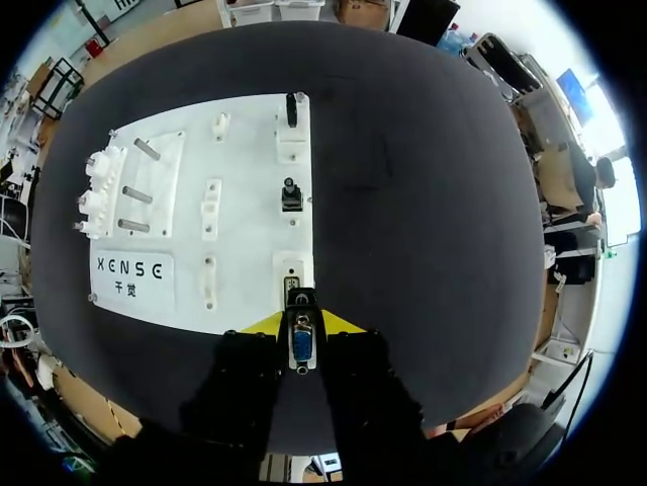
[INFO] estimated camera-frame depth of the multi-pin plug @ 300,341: 10 centimeters
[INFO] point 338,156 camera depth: 21 centimeters
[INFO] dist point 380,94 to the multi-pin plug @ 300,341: 28 centimeters
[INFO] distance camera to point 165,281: 17 centimeters
